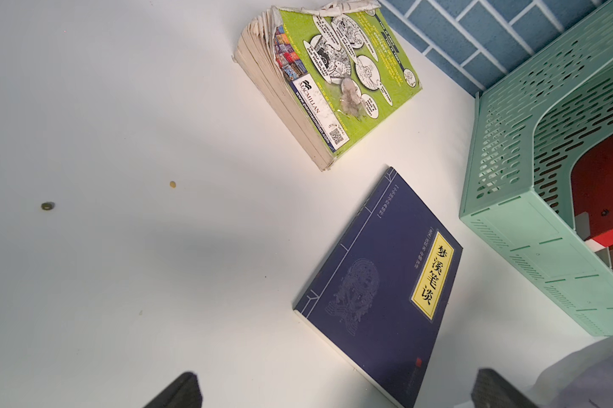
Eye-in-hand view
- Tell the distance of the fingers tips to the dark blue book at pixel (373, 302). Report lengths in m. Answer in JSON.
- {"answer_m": 0.166}
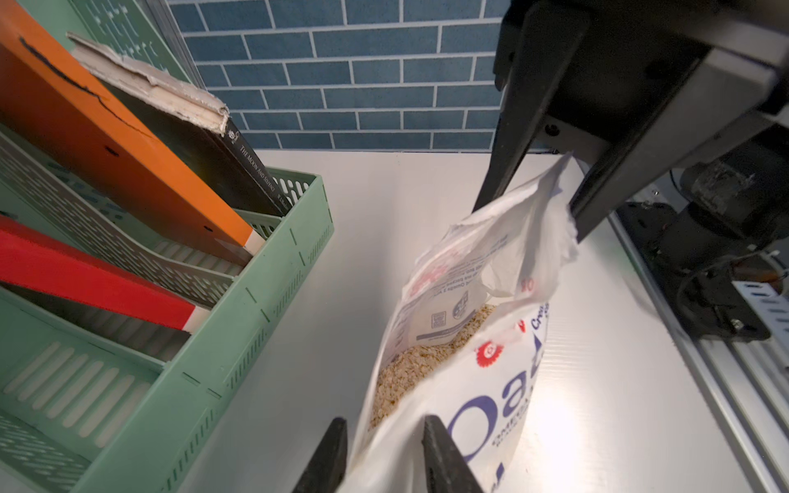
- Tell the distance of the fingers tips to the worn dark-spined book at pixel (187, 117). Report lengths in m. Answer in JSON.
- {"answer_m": 0.228}
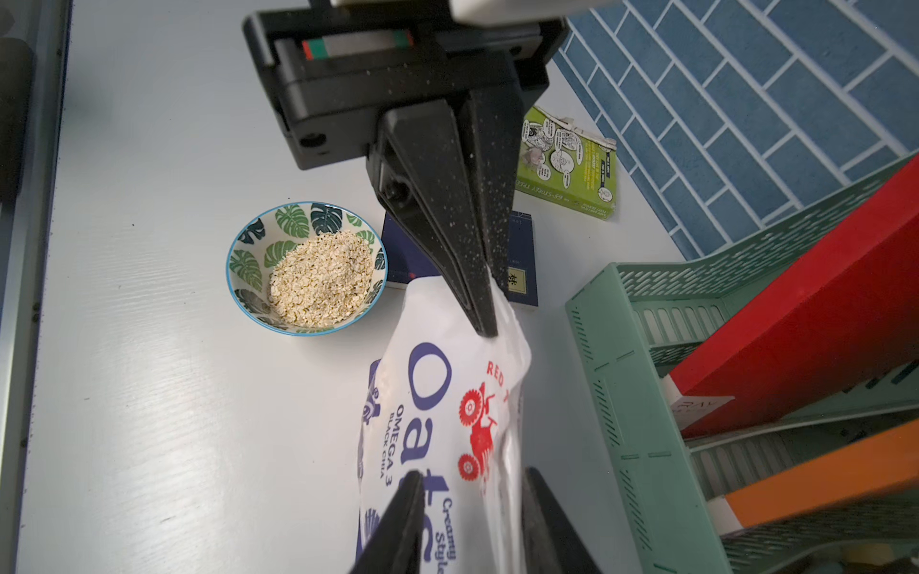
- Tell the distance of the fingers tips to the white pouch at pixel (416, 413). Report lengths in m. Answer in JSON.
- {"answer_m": 0.042}
